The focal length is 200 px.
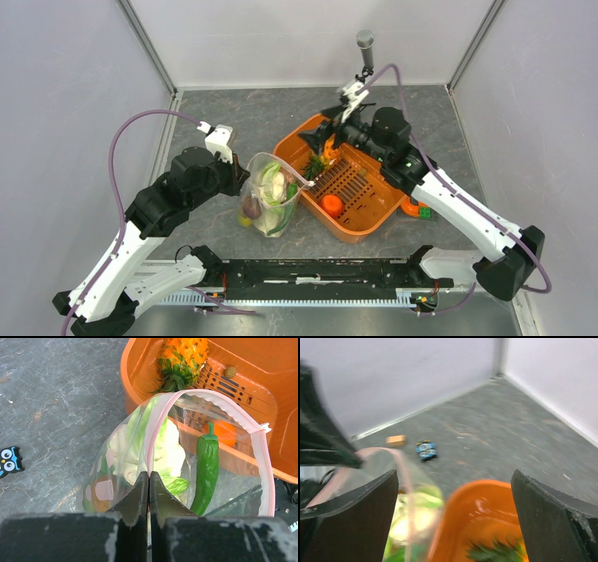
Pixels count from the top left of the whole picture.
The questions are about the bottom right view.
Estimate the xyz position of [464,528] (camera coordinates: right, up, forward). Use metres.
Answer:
(0.034, -0.171, 0.437)

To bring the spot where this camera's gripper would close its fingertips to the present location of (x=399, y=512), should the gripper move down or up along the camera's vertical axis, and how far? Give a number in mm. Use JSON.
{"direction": "down", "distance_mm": 79}

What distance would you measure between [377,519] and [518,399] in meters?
0.721

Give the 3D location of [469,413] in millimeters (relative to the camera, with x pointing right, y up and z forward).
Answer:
(72, 131, 710)

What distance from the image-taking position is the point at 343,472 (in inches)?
10.23

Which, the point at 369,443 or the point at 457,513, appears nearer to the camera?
the point at 457,513

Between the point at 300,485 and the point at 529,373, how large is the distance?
0.760 metres

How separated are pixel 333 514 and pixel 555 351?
71.1 cm

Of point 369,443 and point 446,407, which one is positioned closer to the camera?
point 369,443

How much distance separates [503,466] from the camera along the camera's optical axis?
0.563m

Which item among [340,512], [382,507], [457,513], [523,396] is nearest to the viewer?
[340,512]

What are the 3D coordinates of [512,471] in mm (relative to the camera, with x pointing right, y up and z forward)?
(176, -59, 551)

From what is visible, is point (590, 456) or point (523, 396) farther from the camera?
point (523, 396)

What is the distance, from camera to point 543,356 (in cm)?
64.0

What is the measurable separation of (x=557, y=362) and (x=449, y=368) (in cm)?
36.8

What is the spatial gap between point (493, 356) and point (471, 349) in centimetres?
12.2

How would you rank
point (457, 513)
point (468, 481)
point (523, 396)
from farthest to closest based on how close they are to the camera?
1. point (523, 396)
2. point (468, 481)
3. point (457, 513)

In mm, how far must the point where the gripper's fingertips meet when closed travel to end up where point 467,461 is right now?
440

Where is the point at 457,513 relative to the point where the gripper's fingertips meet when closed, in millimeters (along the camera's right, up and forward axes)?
(11, -100, 223)

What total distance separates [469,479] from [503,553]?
21.9 cm

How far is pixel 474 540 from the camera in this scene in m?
0.431

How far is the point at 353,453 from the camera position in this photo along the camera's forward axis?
0.814ft

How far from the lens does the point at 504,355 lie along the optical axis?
2.633 feet

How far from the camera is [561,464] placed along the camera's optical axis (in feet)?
1.795

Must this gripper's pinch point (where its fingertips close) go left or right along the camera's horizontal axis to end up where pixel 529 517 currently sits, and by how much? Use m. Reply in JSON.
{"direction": "right", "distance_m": 0.041}

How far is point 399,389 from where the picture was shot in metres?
0.729

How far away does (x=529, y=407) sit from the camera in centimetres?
69.7
